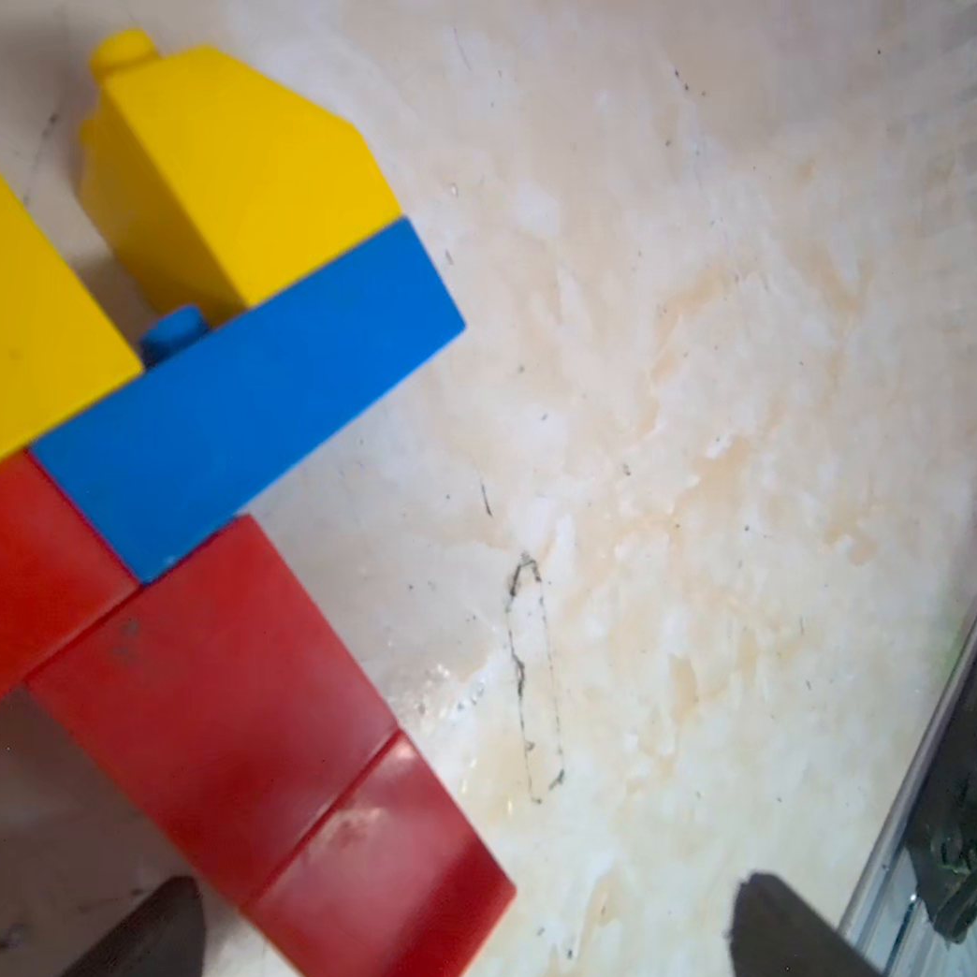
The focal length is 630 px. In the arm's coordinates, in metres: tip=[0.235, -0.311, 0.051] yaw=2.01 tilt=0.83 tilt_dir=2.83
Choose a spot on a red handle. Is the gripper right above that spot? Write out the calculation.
Red handle: pixel (278, 739)
Spot straight below the gripper: (444, 897)
Gap right in the image ≈ -0.027 m
Gap up in the image ≈ 0.026 m
Image right, in the arm's axes = (cos(yaw), sin(yaw)) = (cos(2.01), sin(2.01)) = (-0.425, 0.905)
Image up, in the arm's axes = (-sin(yaw), cos(yaw)) = (-0.905, -0.425)
Move = gap right × image right + gap up × image up = -0.027 × (-0.425, 0.905) + 0.026 × (-0.905, -0.425) = (-0.012, -0.035) m
New position = tip + move = (0.235, -0.311) + (-0.012, -0.035) = (0.223, -0.346) m
Distance to move = √((-0.012)² + (-0.035)²) = 0.037 m
Lined up (within 0.02 m)? 0.037 ≥ 0.02, so no
